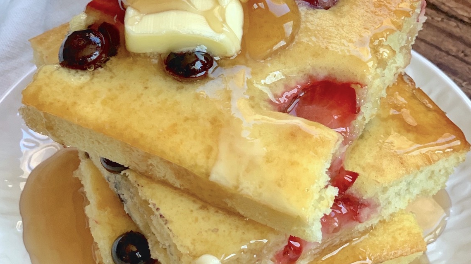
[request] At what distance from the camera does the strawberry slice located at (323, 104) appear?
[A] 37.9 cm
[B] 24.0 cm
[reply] B
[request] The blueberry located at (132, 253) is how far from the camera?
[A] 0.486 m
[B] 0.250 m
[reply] B
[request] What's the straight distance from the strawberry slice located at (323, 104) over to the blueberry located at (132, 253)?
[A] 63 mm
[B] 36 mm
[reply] A
